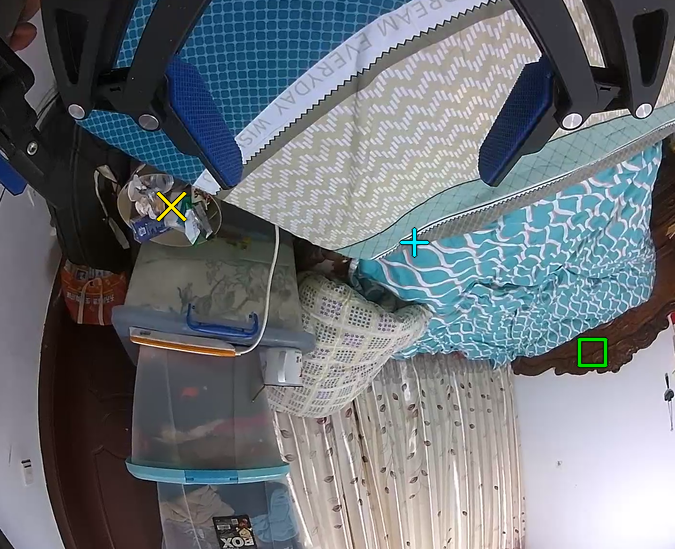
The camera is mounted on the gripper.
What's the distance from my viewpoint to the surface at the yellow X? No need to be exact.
47 cm.
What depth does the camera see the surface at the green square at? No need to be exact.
148 cm.
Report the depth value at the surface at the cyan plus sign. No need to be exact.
67 cm.
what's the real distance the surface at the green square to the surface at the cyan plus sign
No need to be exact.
193 cm.
